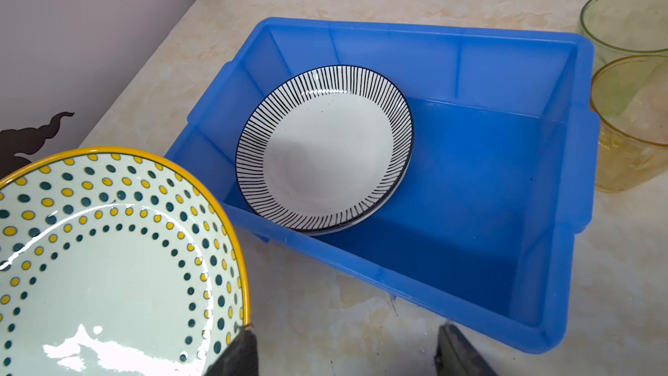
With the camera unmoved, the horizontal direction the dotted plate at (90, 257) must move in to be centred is right.
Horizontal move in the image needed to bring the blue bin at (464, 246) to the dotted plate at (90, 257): left.
